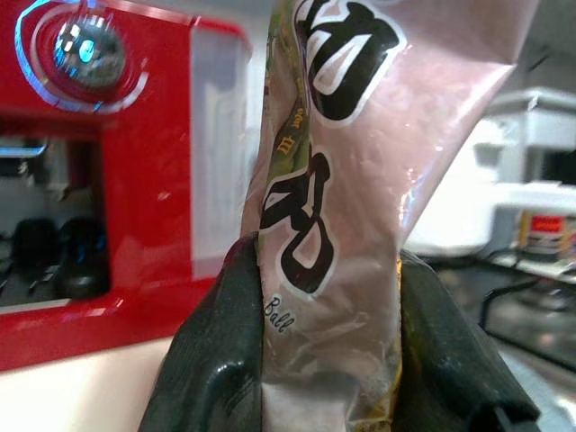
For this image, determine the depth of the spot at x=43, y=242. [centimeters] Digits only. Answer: 42.4
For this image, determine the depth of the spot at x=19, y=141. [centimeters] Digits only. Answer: 29.8
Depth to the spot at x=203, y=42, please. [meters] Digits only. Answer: 0.307
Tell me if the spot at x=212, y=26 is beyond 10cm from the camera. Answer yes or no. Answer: yes
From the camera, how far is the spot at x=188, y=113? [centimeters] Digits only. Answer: 31.2
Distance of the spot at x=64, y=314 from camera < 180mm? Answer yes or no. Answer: no
